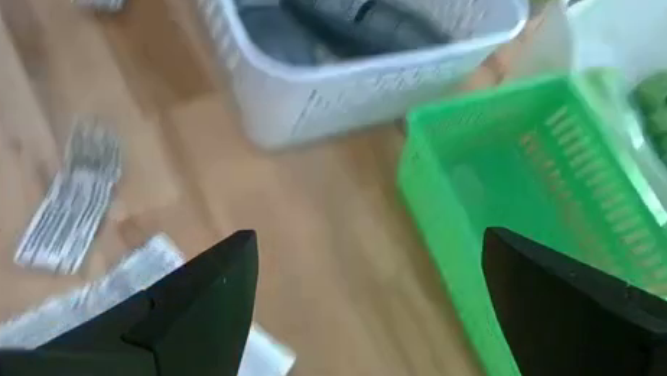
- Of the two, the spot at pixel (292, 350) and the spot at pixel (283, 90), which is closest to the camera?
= spot at pixel (283, 90)
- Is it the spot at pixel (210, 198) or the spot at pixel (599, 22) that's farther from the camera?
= spot at pixel (599, 22)
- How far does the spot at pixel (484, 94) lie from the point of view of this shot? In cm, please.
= 23.8
